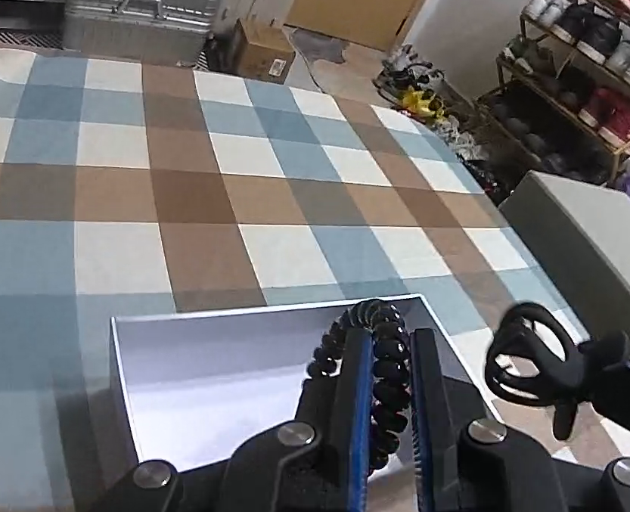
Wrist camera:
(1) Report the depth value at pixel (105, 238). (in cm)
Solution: Around 29.7 cm
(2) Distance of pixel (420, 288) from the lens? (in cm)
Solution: Around 38.7 cm
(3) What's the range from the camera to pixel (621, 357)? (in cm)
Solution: Around 12.5 cm
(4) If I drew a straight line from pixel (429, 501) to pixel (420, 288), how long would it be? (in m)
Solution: Around 0.329 m
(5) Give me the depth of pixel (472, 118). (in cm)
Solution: Around 184.4 cm
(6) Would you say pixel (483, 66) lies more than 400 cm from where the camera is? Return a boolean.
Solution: False
